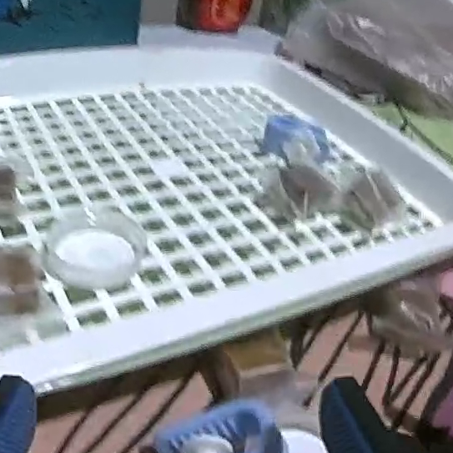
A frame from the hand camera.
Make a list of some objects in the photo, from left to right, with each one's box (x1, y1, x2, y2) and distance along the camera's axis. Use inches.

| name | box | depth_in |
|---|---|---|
| white round lid | [45, 212, 146, 289] | 8.5 |
| brown wrapped candy | [267, 162, 338, 219] | 10.0 |
| brown wrapped candy | [343, 169, 405, 230] | 10.1 |

